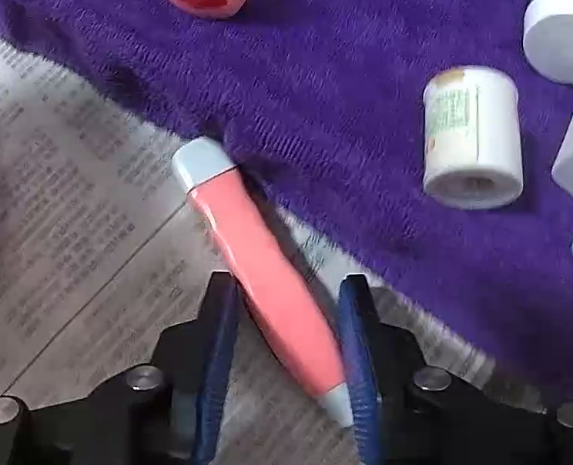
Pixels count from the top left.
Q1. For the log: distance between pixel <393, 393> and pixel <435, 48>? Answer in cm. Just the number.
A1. 12.5

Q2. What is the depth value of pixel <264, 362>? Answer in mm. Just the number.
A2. 125

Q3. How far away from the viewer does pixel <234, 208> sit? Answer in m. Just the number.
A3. 0.126

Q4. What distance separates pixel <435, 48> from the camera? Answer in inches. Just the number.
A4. 6.1

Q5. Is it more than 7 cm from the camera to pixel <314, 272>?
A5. Yep

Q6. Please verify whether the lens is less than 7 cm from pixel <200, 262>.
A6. Nope

